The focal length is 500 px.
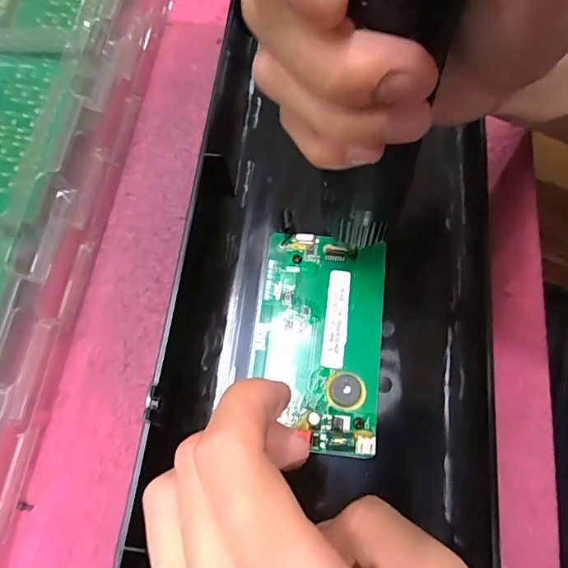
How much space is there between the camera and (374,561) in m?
0.137

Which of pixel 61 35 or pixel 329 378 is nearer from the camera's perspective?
pixel 329 378

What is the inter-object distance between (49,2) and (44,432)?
0.263m

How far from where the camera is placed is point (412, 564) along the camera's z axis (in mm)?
135

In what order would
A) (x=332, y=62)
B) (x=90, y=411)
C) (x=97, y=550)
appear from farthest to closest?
(x=90, y=411) → (x=97, y=550) → (x=332, y=62)

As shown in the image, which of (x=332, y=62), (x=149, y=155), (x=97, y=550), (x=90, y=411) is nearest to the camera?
(x=332, y=62)

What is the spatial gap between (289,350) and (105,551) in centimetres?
12.0

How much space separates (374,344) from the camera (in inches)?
9.42

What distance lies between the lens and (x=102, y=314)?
26.2 cm

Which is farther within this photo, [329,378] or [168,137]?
[168,137]

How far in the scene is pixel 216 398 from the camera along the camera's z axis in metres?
0.237

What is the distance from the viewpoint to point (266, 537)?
11.7 cm

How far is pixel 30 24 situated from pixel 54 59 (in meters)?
0.038

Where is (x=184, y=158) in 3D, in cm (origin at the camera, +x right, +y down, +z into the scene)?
(-5.9, -7.5, 29.4)

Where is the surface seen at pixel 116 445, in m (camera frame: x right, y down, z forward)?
(-0.080, 0.077, 0.236)

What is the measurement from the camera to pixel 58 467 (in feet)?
0.771

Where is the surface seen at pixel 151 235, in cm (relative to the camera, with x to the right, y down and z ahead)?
(-7.4, -2.7, 27.7)

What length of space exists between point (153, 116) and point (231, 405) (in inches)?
9.00

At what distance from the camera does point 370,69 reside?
116mm

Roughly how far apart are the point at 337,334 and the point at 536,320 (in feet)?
0.326

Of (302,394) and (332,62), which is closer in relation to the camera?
(332,62)

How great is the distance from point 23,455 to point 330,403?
14.8 centimetres

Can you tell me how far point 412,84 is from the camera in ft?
0.389
